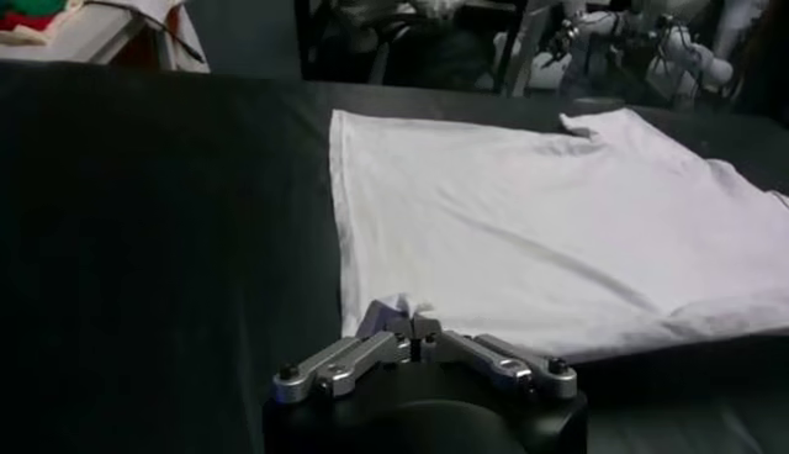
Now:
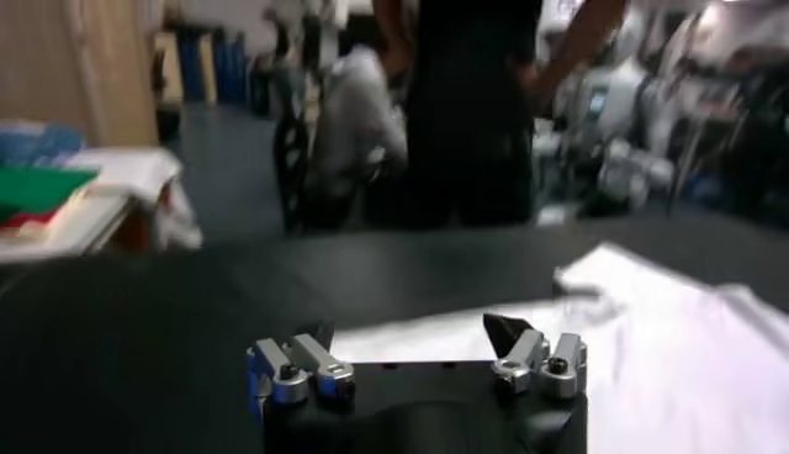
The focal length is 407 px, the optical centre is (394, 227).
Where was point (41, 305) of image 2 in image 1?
[44, 108]
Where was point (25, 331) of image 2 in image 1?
[30, 129]
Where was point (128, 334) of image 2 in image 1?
[129, 146]
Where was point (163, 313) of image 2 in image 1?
[163, 132]
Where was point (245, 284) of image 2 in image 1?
[247, 115]
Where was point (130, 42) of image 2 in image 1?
out of view
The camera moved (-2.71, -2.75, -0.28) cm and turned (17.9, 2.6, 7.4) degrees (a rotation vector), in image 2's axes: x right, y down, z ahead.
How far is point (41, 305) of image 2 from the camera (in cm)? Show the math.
Match in image 1: (44, 108)
Lens distortion: small
With the camera's turn undone = (44, 108) rotated by (-17.9, -2.6, -7.4) degrees = (15, 283)
Parallax in x = 15 − 41 = -26 px
Pixels from centre = 15 − 394 = -379 px
Depth = (focal length × move right − pixels from centre × move ahead) / parallax = (407 × (-2.71) − (-379) × (-0.28)) / (-26) = (-1102.97 − 106.12) / (-26) = -1209.09 / (-26) = 46.5 cm
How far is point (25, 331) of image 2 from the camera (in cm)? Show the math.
Match in image 1: (30, 129)
Lens distortion: small
With the camera's turn undone = (30, 129) rotated by (-17.9, -2.6, -7.4) degrees = (-3, 307)
Parallax in x = -3 − 25 = -28 px
Pixels from centre = -3 − 394 = -397 px
Depth = (focal length × move right − pixels from centre × move ahead) / parallax = (407 × (-2.71) − (-397) × (-0.28)) / (-28) = (-1102.97 − 111.16) / (-28) = -1214.13 / (-28) = 43.4 cm
